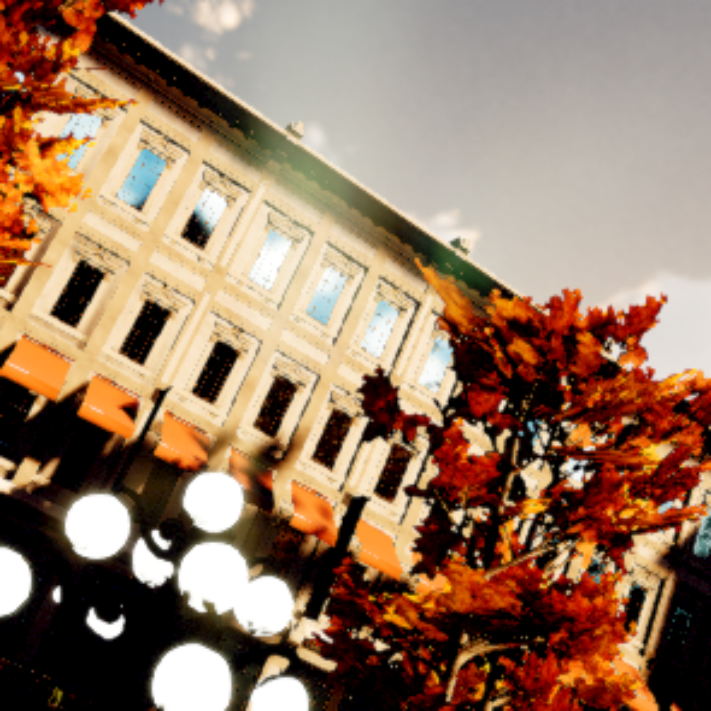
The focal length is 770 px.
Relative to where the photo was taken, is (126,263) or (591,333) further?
(126,263)

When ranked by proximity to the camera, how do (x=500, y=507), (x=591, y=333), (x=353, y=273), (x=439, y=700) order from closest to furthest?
(x=439, y=700) < (x=500, y=507) < (x=591, y=333) < (x=353, y=273)

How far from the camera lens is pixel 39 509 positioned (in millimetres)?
14285

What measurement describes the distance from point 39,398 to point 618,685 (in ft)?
37.9

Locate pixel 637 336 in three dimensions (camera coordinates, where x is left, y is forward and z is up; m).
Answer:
(-4.57, 13.62, 0.28)

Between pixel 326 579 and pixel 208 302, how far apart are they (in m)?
6.60

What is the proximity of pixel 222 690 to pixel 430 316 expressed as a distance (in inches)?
703

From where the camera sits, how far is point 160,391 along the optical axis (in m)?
15.8

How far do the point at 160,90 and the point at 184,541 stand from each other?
16.0 m

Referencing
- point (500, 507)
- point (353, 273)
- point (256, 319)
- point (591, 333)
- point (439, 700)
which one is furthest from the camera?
point (353, 273)

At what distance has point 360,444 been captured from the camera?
1823 centimetres

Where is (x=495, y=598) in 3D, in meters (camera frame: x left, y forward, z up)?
(-1.78, 10.32, -3.23)

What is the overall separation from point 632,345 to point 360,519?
24.0 feet

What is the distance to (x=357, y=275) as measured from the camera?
1908 centimetres

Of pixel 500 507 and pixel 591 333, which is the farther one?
pixel 591 333

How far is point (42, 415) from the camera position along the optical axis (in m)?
14.9

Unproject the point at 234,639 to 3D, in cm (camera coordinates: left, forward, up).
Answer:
(267, 1613, -616)

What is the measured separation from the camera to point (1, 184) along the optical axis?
33.6 feet

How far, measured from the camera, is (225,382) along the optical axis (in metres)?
17.0

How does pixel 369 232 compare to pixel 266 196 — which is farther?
pixel 369 232

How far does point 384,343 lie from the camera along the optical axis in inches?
754

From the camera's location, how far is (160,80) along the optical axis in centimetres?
1710

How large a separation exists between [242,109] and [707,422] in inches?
450
